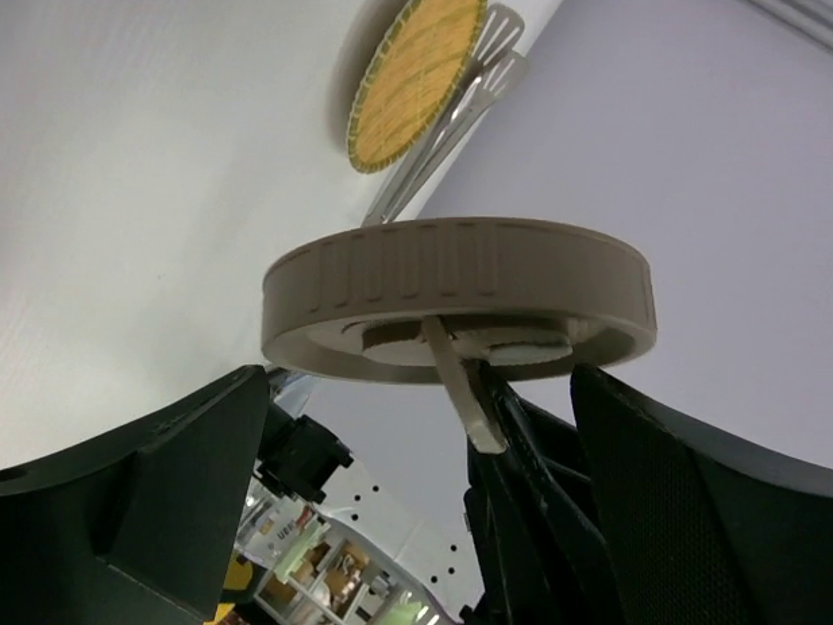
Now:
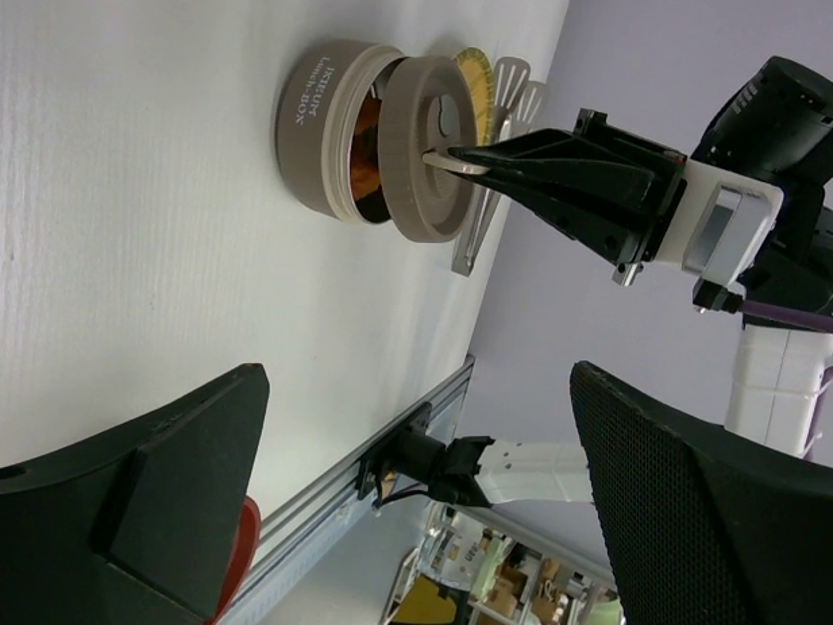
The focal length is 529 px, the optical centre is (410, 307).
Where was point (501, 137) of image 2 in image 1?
[465, 95]
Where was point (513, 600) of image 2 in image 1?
[310, 566]
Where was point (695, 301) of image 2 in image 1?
moved
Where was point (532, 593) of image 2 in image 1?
[330, 564]
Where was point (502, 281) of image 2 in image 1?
hidden
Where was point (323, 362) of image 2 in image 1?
[169, 287]
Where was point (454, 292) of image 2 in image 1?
hidden
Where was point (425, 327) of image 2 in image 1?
hidden
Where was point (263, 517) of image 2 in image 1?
hidden
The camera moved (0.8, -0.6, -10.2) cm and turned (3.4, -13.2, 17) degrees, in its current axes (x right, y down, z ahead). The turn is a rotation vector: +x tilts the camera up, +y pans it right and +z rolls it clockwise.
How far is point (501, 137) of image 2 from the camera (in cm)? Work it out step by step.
In image 1: (465, 95)
Lens distortion: small
With the camera's turn undone = (465, 95) rotated by (-3.4, 13.2, -17) degrees = (526, 98)
Shift in y = 98 − 137 = -39 px
Pixels from centre = 98 − 307 = -209 px
Depth = (focal length × move down − pixels from centre × move ahead) / shift = (529 × (-0.6) − (-209) × (-10.2)) / (-39) = (-317.4 − 2131.8) / (-39) = -2449.2 / (-39) = 62.8 cm
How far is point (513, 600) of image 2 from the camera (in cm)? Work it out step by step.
In image 1: (310, 566)
Lens distortion: small
With the camera's turn undone = (310, 566) rotated by (-3.4, 13.2, -17) degrees = (517, 606)
Shift in y = 606 − 600 = 6 px, too small to triangulate
Estimated depth ≈ 407.2 cm
